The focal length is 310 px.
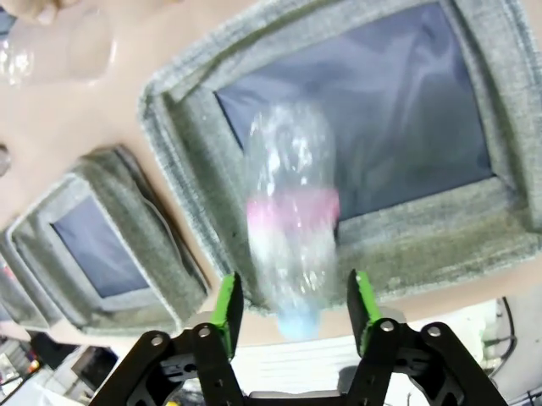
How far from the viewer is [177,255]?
346mm

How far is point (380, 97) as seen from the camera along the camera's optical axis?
0.746 feet

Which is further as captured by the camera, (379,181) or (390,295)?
(379,181)

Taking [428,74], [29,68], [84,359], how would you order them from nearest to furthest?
[428,74], [29,68], [84,359]

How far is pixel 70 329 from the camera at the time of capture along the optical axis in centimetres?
63.0

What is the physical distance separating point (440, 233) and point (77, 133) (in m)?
0.423

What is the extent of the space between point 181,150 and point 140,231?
116 mm

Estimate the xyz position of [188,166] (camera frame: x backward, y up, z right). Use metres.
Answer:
(-0.250, 0.037, -0.067)

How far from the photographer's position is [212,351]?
0.312ft

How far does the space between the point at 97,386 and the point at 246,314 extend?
2.631 meters

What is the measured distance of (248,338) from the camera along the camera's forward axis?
0.421 m

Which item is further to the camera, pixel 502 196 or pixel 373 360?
pixel 502 196

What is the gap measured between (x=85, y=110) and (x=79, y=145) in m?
0.051

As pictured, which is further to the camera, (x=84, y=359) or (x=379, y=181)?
(x=84, y=359)

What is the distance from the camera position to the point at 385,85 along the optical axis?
8.71 inches

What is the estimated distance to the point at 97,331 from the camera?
1.383 feet

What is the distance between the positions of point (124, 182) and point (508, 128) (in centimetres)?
35.9

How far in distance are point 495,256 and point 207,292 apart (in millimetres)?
323

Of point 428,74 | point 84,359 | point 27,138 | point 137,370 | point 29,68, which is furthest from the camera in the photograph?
point 84,359

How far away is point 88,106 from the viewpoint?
31.3 cm

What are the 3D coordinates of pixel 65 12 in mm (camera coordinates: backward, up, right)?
(-260, 241, -247)

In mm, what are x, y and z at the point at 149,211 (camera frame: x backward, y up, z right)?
(-324, -1, -132)

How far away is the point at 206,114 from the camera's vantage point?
0.884 feet
